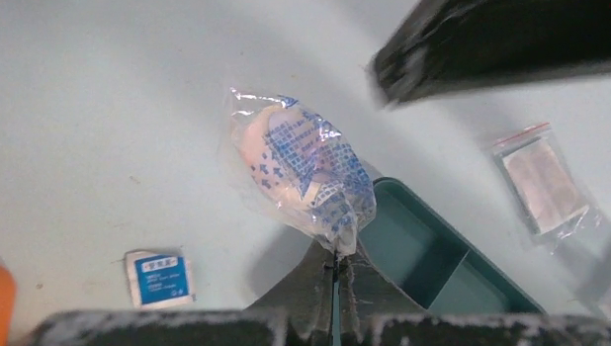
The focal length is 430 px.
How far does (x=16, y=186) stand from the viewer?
0.35 m

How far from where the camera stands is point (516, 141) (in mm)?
434

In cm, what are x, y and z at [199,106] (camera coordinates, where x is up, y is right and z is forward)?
(6.0, -9.4, 39.4)

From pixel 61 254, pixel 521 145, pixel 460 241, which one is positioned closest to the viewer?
pixel 61 254

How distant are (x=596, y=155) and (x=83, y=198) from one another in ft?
1.69

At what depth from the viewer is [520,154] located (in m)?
0.43

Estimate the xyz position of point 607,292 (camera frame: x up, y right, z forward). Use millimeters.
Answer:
(-121, 308, 401)

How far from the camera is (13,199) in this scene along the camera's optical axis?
35.2cm

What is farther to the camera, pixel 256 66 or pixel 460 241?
pixel 256 66

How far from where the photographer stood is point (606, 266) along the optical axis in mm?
417

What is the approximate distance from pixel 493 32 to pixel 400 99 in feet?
0.11

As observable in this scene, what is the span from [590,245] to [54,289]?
50.0 cm

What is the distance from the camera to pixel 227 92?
0.40 metres

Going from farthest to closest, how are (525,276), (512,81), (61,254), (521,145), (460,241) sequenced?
(521,145), (525,276), (460,241), (61,254), (512,81)

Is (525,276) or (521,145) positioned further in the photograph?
(521,145)

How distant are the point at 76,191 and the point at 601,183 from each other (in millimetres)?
519

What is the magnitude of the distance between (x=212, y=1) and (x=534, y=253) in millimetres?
404

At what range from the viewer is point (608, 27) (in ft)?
0.34

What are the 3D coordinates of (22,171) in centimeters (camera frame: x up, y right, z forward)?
(0.1, -22.4, 35.8)

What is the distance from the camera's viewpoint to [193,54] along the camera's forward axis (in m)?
0.41

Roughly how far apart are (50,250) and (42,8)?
8.38 inches

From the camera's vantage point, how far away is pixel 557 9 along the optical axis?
10.7 centimetres

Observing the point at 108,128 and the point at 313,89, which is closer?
the point at 108,128
